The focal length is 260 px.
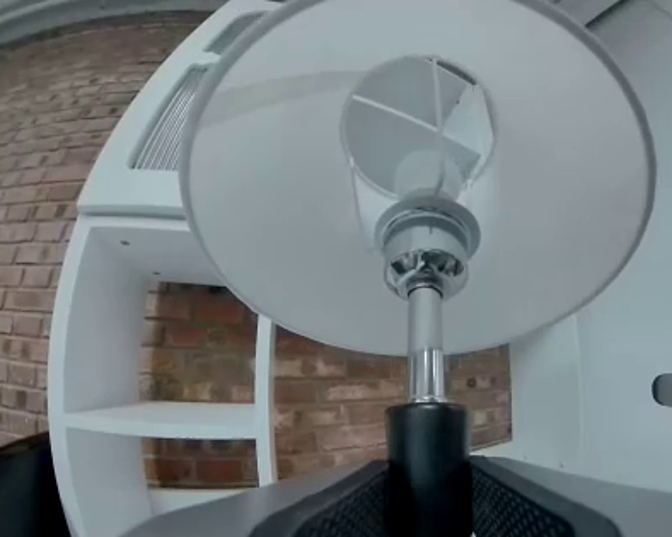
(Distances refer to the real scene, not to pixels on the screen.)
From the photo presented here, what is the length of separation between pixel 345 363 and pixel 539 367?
21.72 inches

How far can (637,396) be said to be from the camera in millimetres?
365

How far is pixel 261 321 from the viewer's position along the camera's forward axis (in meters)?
0.319

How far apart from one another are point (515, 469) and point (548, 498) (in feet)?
0.083

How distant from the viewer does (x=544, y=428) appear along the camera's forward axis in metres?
0.452

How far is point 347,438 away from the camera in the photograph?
543 mm

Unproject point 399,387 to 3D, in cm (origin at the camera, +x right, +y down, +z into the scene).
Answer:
(15.6, 31.2, 61.1)

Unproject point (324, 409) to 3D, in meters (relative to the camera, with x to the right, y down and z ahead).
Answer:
(-0.041, 0.328, 0.562)

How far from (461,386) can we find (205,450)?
0.695 metres

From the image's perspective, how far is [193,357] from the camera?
21.73 inches

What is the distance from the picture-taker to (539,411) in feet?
1.599

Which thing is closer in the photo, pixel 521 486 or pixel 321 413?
pixel 521 486

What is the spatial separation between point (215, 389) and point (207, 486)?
0.724ft

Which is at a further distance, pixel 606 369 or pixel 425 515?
pixel 606 369

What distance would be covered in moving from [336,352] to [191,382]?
0.337 meters

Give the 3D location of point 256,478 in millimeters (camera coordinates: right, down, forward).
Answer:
(-211, 446, 475)

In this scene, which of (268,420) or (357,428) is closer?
(268,420)

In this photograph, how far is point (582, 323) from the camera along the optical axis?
63.9cm

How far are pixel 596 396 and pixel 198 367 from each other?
3.945 feet

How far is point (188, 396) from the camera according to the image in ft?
1.707

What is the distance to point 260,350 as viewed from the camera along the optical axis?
1.006 feet
